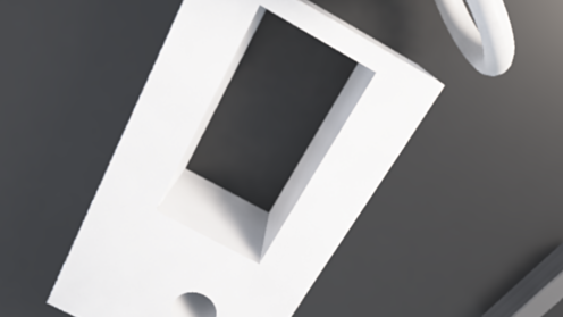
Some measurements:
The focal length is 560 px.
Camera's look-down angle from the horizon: 73 degrees
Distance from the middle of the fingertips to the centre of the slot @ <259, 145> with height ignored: 3.4 centimetres
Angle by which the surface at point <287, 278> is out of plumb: 90 degrees
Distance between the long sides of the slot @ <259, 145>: 5.2 centimetres
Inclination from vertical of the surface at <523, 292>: 0 degrees
